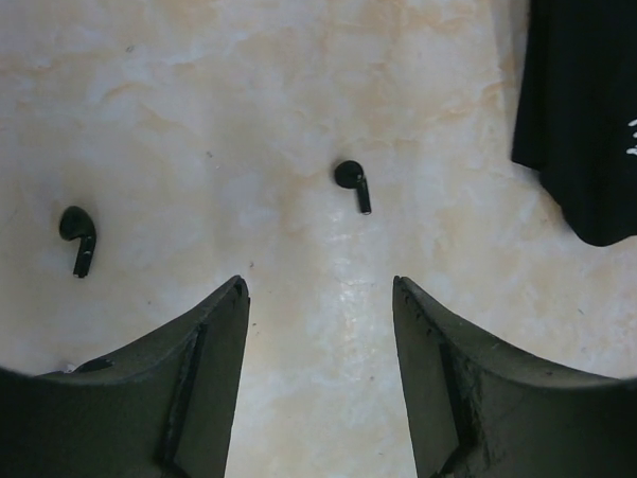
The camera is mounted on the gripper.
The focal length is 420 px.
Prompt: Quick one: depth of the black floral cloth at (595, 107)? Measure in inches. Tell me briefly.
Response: About 9.3 inches from the camera.

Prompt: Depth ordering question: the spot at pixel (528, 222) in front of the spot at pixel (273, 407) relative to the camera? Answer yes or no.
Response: No.

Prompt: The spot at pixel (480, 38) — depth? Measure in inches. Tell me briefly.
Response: Maybe 10.0 inches.

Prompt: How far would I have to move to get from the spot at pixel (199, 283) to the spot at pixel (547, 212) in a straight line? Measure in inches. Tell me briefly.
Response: 9.3 inches

